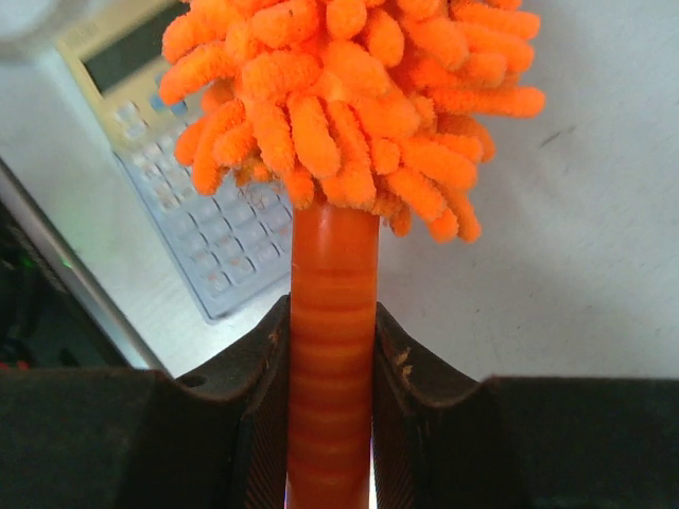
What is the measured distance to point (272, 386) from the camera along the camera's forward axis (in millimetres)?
80

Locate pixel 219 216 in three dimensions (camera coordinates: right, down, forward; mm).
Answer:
(-54, -19, 192)

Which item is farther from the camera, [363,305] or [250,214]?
[250,214]

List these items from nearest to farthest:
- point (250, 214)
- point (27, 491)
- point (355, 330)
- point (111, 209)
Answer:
point (27, 491), point (355, 330), point (250, 214), point (111, 209)

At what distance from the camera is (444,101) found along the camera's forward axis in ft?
0.364

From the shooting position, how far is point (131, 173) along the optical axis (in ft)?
0.644

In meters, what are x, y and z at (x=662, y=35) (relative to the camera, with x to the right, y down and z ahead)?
(0.152, -0.105, 0.196)

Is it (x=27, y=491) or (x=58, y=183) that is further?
(x=58, y=183)

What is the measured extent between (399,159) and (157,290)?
15.1 centimetres

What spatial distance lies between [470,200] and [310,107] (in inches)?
4.65

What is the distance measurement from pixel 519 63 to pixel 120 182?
18.9 centimetres

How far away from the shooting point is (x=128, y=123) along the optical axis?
19.7 centimetres

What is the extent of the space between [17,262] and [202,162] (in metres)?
0.148

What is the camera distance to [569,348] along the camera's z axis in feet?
0.629

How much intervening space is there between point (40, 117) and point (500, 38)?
226 millimetres

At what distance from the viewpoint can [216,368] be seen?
8.4 cm

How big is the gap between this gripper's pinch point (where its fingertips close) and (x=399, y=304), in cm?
5.8

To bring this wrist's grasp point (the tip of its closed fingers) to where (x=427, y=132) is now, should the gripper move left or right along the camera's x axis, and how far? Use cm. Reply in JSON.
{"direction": "right", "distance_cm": 2.5}

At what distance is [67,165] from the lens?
21.5 centimetres

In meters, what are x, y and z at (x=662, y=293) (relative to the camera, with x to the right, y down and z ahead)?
(0.148, 0.016, 0.190)

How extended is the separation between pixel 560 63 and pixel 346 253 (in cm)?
16.2

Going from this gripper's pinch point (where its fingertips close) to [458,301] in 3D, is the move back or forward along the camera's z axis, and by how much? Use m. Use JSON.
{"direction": "forward", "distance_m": 0.047}

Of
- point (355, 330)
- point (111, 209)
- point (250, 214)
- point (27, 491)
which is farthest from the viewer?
point (111, 209)

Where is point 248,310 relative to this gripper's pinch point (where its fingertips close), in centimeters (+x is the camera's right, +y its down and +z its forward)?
(-4.2, 0.7, 5.4)

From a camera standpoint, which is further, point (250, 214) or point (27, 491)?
point (250, 214)

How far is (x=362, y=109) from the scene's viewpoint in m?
0.105

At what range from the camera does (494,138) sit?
199 millimetres
